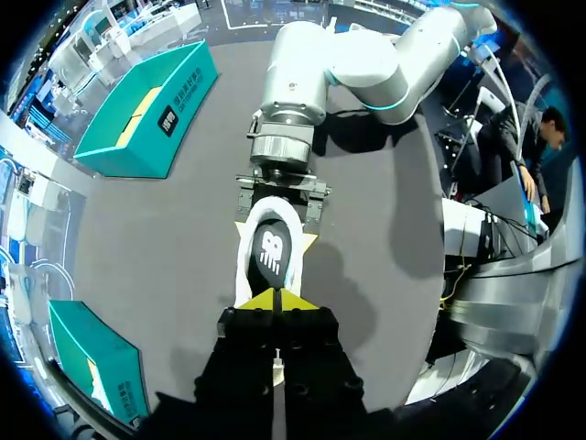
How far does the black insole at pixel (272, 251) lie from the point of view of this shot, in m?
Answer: about 0.278 m
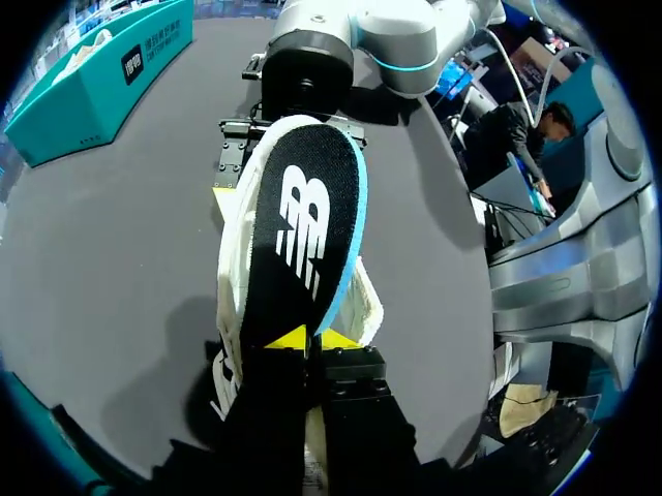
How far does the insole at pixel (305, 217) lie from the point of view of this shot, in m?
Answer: about 0.096 m
